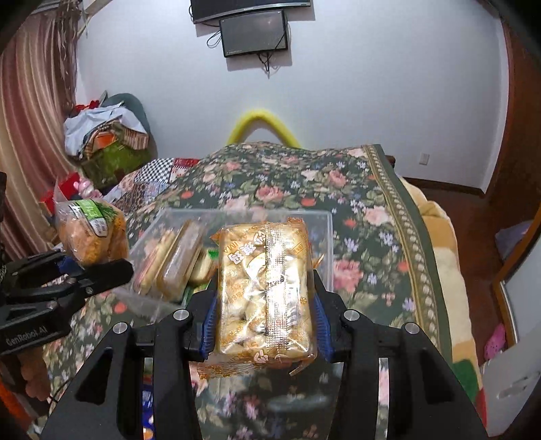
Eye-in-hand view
### What's the range from the camera to the floral bedspread at pixel (355,203)? Don't guess: give "N/A" if it isn't shown.
376 mm

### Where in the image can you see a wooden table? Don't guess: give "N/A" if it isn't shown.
N/A

### What's the distance from my viewpoint to the surface at (160,137)?
1463 mm

